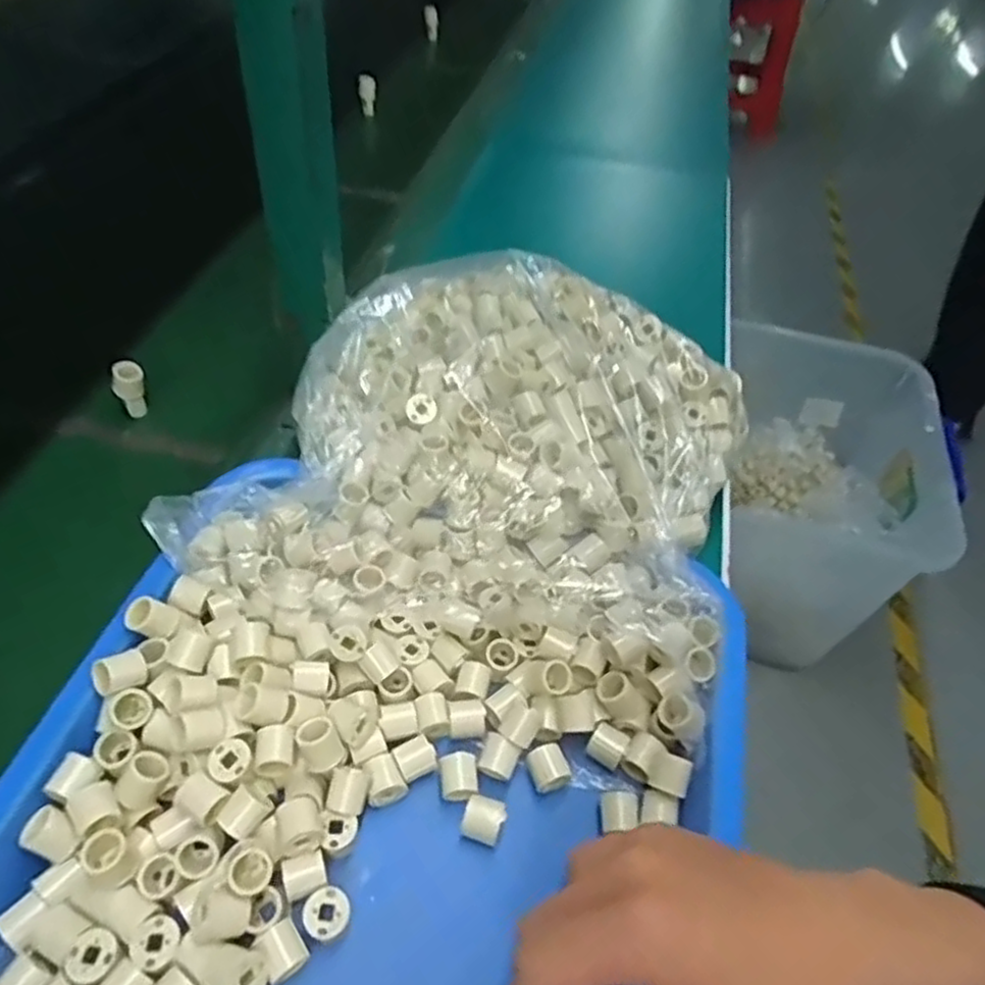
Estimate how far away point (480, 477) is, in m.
0.431
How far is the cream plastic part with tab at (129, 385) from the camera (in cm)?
54.3
